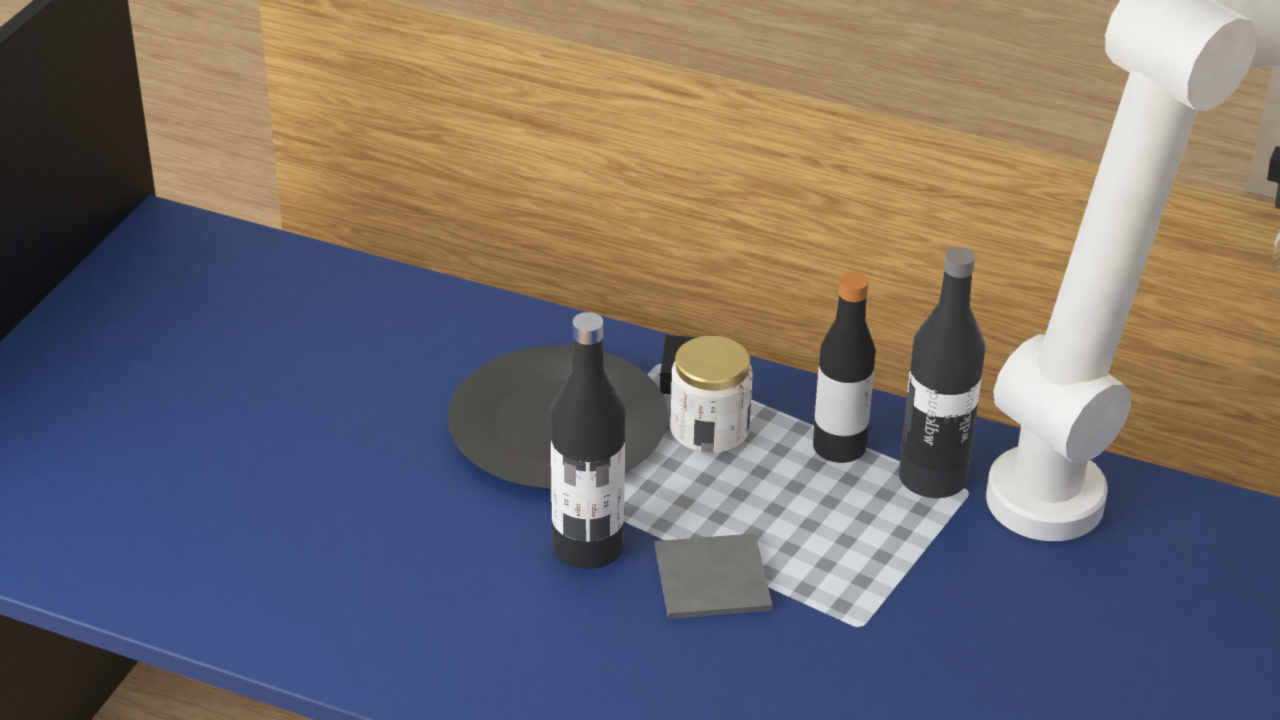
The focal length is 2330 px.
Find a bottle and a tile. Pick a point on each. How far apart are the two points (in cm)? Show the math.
Bottle: at (845, 377), depth ≈ 251.1 cm
Tile: at (712, 576), depth ≈ 243.4 cm
Gap across the image ≈ 25.3 cm
Depth gap = 251.1 − 243.4 = 7.7 cm
Distance = √(gap across the image² + depth gap²) = √(25.3² + 7.7²) = 26.4 cm
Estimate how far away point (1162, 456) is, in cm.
300.5
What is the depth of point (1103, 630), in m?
2.39
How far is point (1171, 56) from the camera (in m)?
2.19
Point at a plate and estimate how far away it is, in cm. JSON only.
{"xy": [519, 412], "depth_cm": 264.1}
